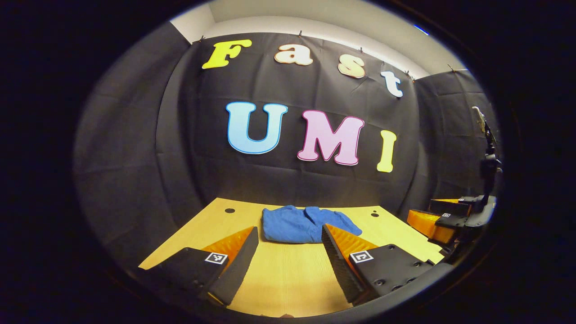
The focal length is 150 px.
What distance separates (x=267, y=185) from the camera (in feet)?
2.630

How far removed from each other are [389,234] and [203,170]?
108.2 cm

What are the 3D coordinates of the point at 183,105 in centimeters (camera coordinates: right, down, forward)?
(-66.0, -42.6, 65.7)

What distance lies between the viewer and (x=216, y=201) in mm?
756

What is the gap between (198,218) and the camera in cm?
52.0

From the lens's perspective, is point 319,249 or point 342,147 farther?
point 342,147

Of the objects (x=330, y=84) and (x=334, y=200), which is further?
(x=334, y=200)

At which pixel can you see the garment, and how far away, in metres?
[305, 224], 0.574 metres

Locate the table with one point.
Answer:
(288, 275)

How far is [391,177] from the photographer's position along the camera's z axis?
777 mm

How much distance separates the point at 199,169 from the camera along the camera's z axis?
77.8 cm

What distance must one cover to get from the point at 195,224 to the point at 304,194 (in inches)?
23.73

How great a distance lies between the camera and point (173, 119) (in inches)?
25.10

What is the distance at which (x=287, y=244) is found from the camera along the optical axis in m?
0.447

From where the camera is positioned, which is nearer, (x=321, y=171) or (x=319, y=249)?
(x=319, y=249)

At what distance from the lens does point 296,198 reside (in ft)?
2.686

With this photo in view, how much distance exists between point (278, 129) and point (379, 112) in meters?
0.629

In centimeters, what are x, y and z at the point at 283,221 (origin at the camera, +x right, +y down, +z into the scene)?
(-2.0, 28.0, 59.1)

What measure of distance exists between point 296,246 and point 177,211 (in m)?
0.869
